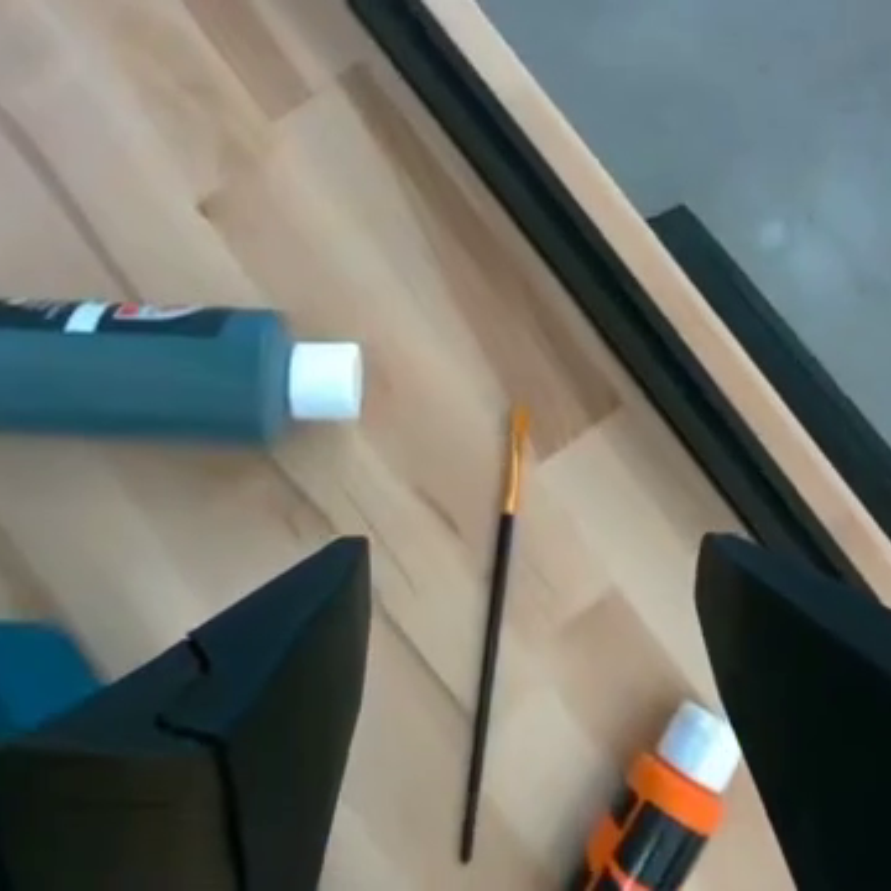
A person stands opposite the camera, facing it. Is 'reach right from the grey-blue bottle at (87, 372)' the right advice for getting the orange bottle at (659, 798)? No
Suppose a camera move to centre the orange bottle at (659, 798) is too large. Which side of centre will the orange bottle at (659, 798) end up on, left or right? Left
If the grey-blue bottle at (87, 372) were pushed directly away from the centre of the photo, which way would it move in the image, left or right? Left
